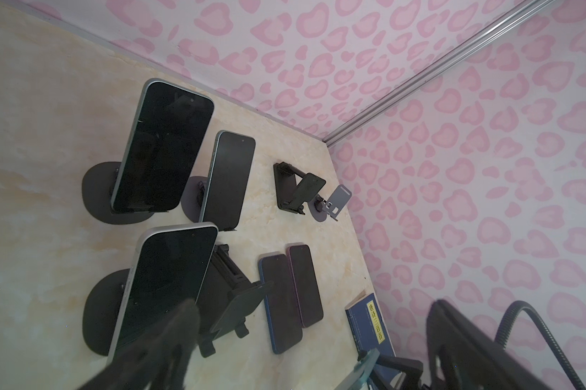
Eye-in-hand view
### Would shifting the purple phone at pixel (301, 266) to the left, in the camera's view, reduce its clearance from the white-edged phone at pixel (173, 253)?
yes

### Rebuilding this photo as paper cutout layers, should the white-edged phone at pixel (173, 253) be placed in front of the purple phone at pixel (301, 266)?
yes

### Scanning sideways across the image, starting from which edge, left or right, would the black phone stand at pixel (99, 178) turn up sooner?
left

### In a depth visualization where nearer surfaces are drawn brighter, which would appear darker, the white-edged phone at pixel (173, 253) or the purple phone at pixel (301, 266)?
the purple phone

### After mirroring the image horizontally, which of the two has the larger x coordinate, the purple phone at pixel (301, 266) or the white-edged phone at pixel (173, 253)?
the white-edged phone

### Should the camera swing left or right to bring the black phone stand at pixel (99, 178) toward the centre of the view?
left

